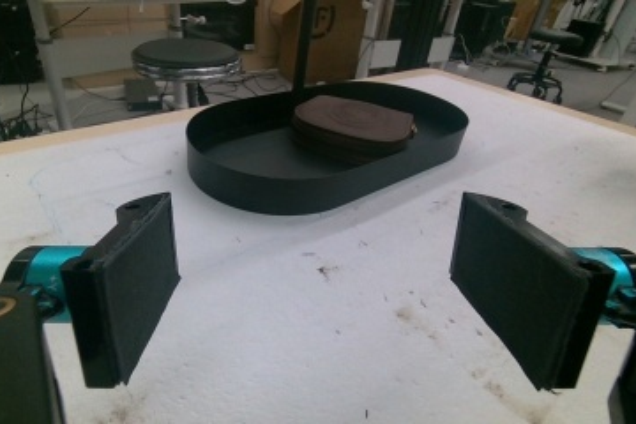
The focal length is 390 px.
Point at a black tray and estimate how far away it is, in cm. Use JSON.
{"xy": [302, 181], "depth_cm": 25.8}
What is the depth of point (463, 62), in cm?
337.4
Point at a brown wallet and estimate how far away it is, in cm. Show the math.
Location: (350, 129)
Opposite edges: (295, 115), (406, 145)
Apparent span = √((406 - 295)² + (145 - 115)²) = 115 px
Actual span ≈ 10.3 cm
Distance = focal length · actual span / apparent span = 390 · 10.3 / 115 = 34.9 cm
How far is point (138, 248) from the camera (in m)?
0.083
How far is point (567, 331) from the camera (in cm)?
6.9
